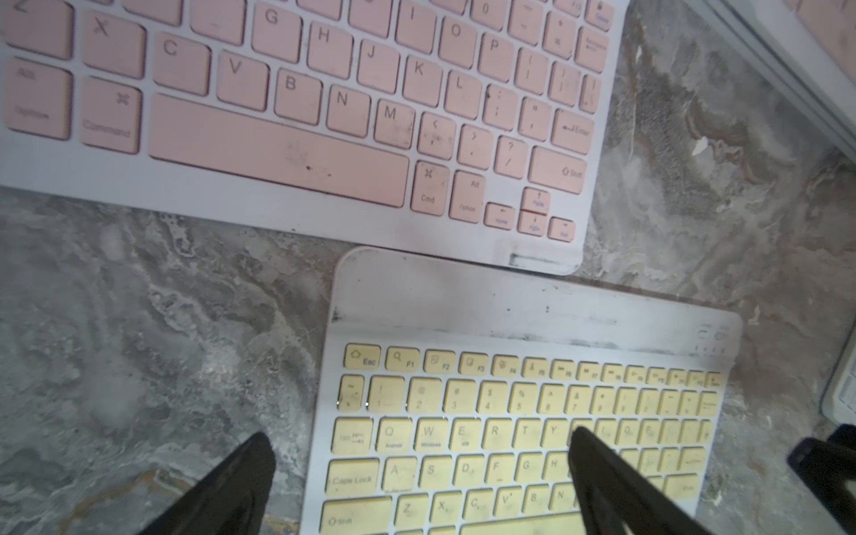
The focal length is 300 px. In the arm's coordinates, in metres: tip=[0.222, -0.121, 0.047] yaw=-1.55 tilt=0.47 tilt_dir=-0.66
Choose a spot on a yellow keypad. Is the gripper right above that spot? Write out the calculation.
Yellow keypad: pixel (506, 363)
Spot straight below the gripper: (398, 395)
Error right in the picture: about 0.051 m
Error up in the picture: about 0.007 m
Picture right, in the arm's axes = (cos(yaw), sin(yaw)) = (cos(-1.55), sin(-1.55)) = (0.021, -1.000)
Picture up, in the arm's axes = (-sin(yaw), cos(yaw)) = (1.000, 0.021)
Move = error right * picture right + error up * picture up = 0.051 * (0.021, -1.000) + 0.007 * (1.000, 0.021) = (0.008, -0.051) m
Goal = tip + move = (0.222, -0.121) + (0.008, -0.051) = (0.230, -0.172) m
Length of the move = sqrt(0.008^2 + (-0.051)^2) = 0.052 m
Lined up (within 0.02 m)? 0.052 >= 0.02, so no
